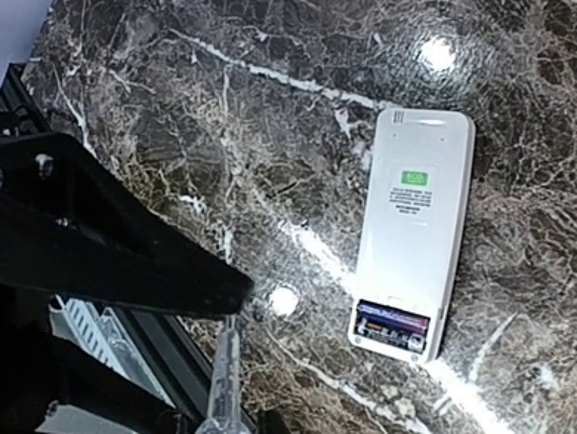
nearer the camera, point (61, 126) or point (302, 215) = point (302, 215)
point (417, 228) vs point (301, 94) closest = point (417, 228)
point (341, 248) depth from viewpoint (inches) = 12
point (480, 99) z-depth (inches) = 10
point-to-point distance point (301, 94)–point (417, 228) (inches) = 5
